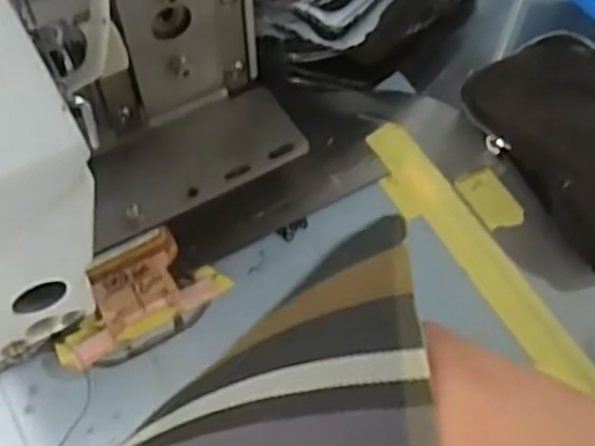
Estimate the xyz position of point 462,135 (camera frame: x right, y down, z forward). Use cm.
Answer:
(9.9, -5.2, 43.0)

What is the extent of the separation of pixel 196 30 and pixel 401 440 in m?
0.27

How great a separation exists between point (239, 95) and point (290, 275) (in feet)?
0.33

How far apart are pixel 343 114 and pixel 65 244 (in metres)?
0.23

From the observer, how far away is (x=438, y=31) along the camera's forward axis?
1.588 ft

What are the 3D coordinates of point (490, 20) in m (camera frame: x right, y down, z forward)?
(0.181, -0.191, 0.668)

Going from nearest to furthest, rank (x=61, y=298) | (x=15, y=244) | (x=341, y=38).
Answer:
1. (x=15, y=244)
2. (x=61, y=298)
3. (x=341, y=38)

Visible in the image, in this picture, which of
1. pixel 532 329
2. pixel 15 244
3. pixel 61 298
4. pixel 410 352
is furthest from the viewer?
pixel 532 329

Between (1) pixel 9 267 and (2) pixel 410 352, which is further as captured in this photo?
(1) pixel 9 267

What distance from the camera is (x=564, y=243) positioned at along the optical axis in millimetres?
389

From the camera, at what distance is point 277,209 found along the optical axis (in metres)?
0.40

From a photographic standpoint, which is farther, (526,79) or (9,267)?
(526,79)

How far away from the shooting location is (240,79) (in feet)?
1.30

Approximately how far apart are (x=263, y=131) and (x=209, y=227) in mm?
60

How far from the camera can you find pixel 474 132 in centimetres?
42.9

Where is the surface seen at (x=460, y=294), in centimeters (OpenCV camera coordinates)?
(8.6, 3.7, 37.8)

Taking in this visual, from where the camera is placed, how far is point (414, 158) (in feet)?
1.37

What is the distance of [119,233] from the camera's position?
0.35m

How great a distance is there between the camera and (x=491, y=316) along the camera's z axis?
1.220 ft

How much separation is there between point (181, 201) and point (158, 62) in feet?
0.22

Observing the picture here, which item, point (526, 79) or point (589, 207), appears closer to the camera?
point (589, 207)

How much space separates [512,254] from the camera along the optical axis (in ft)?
1.27

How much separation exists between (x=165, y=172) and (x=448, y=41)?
247 mm
